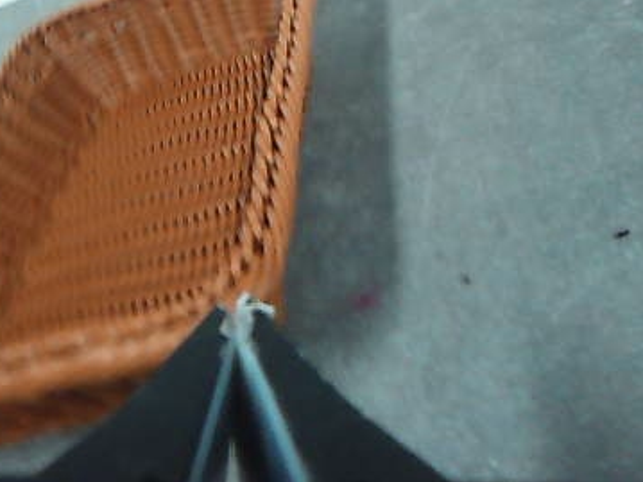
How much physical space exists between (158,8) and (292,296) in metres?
0.20

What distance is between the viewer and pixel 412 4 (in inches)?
17.19

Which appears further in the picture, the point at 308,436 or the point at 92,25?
the point at 92,25

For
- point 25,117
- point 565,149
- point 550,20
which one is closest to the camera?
point 565,149

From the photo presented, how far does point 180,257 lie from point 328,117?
106 millimetres

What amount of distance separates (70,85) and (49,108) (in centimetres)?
2.4

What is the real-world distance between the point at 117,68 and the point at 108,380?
24.6cm

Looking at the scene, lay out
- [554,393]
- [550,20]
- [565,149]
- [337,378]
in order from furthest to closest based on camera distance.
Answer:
[550,20] → [565,149] → [337,378] → [554,393]

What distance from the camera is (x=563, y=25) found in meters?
0.37

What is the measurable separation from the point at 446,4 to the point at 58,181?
0.737 feet

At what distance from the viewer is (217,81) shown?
426 millimetres

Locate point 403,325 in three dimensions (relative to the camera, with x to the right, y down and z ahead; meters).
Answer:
(0.028, 0.029, 0.287)

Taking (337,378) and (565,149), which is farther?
(565,149)

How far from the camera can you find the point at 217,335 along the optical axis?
11.5 cm

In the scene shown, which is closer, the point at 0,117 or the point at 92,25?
the point at 0,117

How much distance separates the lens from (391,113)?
1.225 feet

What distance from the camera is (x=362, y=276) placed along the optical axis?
30.9 cm

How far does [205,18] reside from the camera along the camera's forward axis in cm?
43.0

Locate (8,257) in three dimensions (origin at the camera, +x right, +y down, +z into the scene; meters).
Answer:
(-0.147, 0.008, 0.370)

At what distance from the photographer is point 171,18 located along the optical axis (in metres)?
0.43

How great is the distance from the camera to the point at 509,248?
29.4cm

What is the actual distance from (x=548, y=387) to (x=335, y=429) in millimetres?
174

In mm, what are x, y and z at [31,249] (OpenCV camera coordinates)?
(-140, 5, 382)
